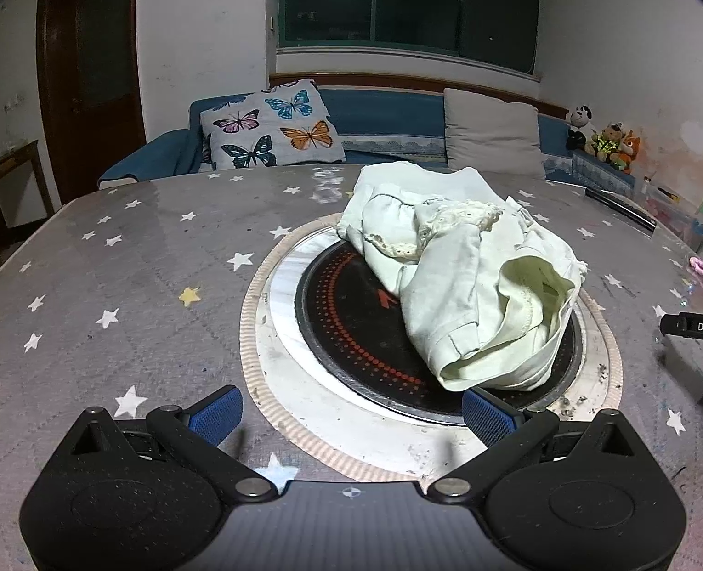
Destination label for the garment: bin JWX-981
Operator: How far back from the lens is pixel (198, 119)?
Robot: About 1551 millimeters
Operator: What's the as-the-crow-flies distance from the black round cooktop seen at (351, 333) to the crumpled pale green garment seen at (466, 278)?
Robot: About 87 millimeters
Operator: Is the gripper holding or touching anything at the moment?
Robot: No, its jaws are open and it doesn't appear to be holding anything.
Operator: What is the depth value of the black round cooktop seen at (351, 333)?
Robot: About 235 millimeters
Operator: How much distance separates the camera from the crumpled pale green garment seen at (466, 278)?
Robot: About 205 millimeters
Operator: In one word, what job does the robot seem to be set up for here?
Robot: Folding
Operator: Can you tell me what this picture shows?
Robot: An open gripper faces a crumpled pale cloth item lying over a black round panel on a grey star-patterned table, with a blue sofa, cushions and plush toys in the background.
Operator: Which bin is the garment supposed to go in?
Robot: Bin JWX-981
